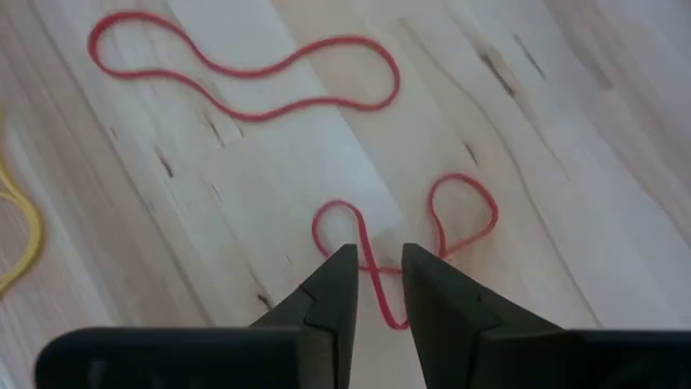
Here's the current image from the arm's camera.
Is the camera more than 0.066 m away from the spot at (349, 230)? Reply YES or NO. YES.
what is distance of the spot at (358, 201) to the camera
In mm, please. Approx. 163 mm.
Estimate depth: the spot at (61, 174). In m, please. Approx. 0.155 m.
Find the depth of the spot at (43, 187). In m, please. Approx. 0.154 m.
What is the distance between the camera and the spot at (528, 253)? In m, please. Approx. 0.166 m.
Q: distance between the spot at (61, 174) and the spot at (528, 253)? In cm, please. Approx. 21.7 cm.
